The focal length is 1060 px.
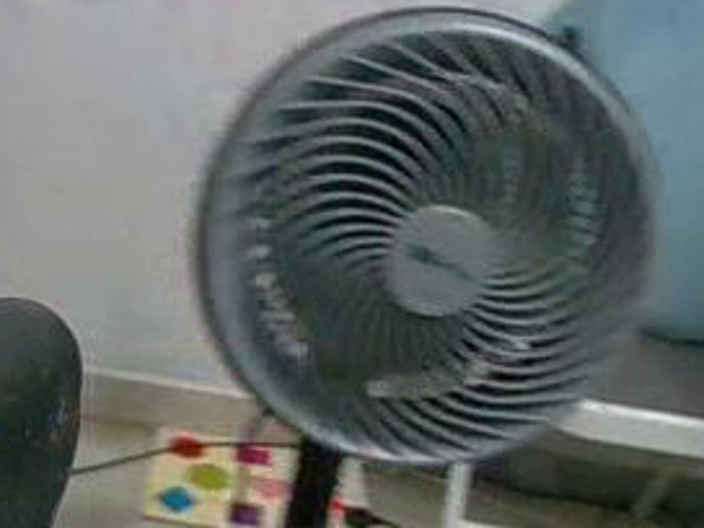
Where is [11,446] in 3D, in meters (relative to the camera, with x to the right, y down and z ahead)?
(-0.026, 0.014, 0.081)

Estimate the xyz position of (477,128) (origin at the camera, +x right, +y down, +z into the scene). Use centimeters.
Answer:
(6.7, -7.2, 56.9)

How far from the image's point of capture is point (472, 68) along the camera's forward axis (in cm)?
55.9

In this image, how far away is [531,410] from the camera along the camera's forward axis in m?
0.608

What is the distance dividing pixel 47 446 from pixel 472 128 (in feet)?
1.614

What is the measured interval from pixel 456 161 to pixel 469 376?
12.3cm

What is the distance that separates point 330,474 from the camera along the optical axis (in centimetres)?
75.0

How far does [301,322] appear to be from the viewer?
0.586 metres

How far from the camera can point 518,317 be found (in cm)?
59.5

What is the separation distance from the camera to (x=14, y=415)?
81 mm

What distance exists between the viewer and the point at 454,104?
0.564 meters

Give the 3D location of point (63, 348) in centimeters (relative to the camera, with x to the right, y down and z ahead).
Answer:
(-2.7, 0.8, 9.7)

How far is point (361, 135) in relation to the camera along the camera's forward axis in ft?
1.836

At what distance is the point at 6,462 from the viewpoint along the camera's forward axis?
80 millimetres
